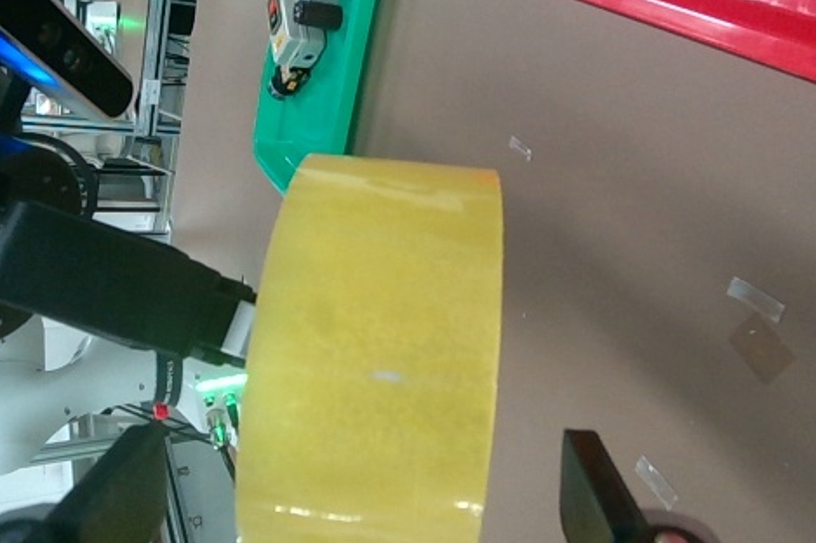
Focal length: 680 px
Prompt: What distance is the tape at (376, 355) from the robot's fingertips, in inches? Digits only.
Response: 1.2

